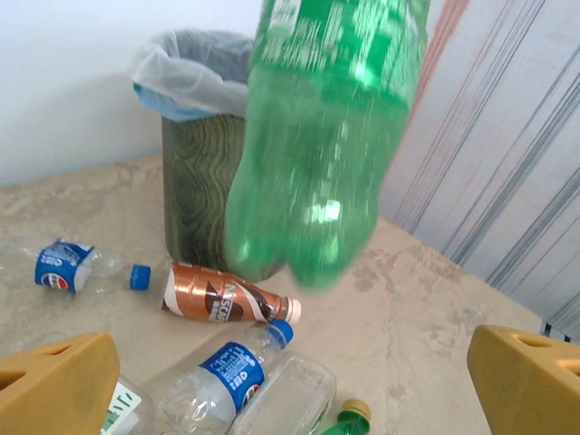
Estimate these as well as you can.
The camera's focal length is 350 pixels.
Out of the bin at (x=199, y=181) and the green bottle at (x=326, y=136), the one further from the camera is the bin.
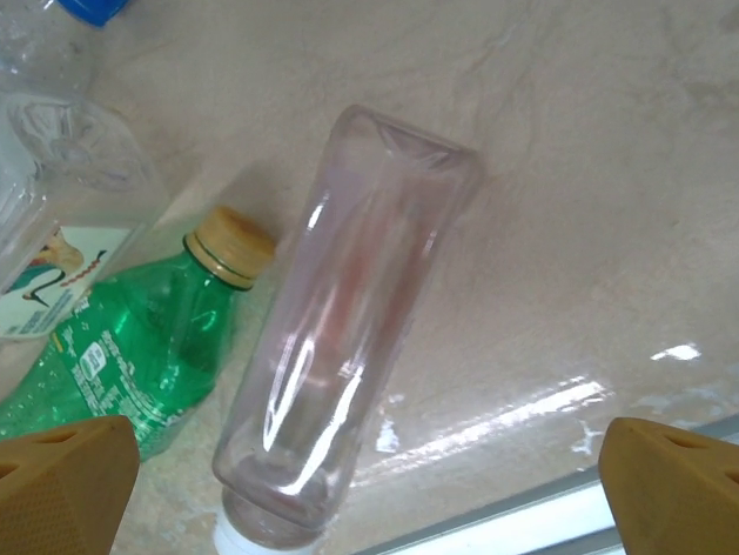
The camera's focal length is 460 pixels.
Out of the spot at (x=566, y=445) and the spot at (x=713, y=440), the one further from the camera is the spot at (x=566, y=445).
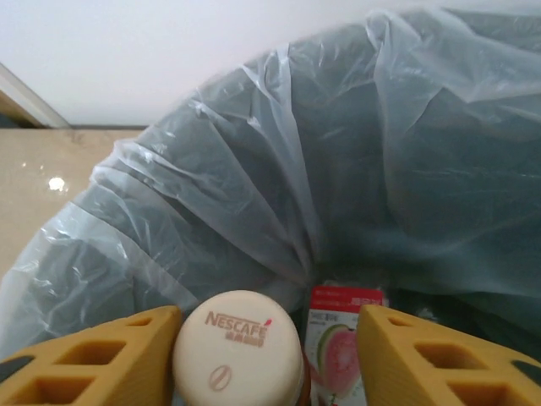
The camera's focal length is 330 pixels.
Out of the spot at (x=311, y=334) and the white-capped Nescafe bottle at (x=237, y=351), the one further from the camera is the spot at (x=311, y=334).
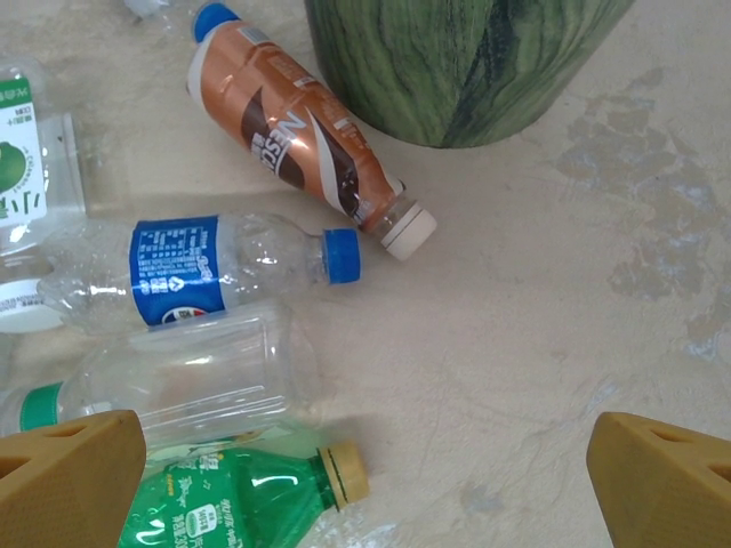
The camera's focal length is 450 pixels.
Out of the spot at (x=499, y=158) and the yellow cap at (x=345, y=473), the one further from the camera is the spot at (x=499, y=158).
